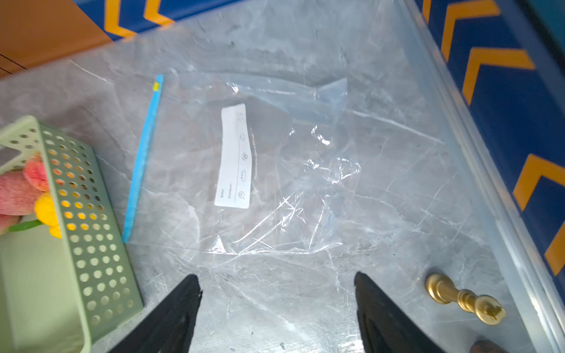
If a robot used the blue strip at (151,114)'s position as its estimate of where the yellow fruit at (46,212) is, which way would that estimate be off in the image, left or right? Right.
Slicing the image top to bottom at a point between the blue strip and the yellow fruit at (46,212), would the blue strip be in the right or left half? Right.
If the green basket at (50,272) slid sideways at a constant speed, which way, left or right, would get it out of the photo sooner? Left.
